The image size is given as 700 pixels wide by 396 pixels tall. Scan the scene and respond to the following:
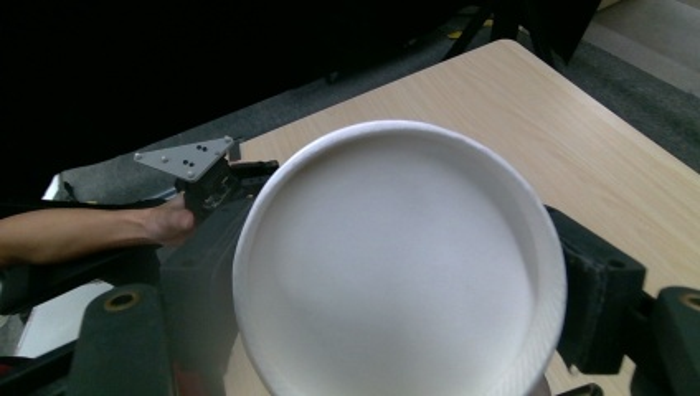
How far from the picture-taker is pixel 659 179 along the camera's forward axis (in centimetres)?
42.8

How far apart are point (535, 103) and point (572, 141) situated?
8.4 centimetres

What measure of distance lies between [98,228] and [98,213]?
0.066 feet

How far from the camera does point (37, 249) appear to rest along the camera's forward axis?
465 mm

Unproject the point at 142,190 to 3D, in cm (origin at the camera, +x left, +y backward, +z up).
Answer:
(83.3, -144.0, 2.8)

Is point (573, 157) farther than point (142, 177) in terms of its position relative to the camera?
No

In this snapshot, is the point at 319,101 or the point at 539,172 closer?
the point at 539,172

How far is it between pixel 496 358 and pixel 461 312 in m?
0.01

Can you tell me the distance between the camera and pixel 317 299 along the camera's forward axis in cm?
7.6

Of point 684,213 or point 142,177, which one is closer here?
point 684,213

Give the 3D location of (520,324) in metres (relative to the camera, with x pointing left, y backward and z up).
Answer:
(-0.036, -0.076, -0.027)

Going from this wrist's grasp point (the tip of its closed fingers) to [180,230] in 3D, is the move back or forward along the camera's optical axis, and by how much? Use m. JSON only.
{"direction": "forward", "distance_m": 0.294}

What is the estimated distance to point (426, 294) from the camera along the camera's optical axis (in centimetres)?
7.7

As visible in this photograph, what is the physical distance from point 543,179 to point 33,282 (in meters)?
0.71

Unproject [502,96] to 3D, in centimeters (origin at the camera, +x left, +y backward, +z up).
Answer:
(-23.7, -55.1, 15.6)

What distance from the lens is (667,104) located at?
49.46 inches

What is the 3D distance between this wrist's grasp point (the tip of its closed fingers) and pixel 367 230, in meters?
0.04

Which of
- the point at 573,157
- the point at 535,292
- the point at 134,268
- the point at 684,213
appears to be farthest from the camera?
the point at 134,268

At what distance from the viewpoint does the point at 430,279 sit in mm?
77

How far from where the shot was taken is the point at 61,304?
3.449ft

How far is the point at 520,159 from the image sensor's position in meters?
0.48

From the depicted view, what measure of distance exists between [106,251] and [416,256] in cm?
54.8

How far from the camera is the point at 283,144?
577 mm

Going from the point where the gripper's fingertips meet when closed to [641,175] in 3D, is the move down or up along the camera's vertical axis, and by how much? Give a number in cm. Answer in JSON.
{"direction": "up", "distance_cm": 3.3}

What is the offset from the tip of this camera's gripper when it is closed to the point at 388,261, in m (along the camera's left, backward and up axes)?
(0.000, 0.035, -0.007)

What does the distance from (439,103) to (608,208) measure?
0.898 ft

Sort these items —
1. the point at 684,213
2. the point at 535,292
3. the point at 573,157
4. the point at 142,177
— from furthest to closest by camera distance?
the point at 142,177 > the point at 573,157 > the point at 684,213 > the point at 535,292
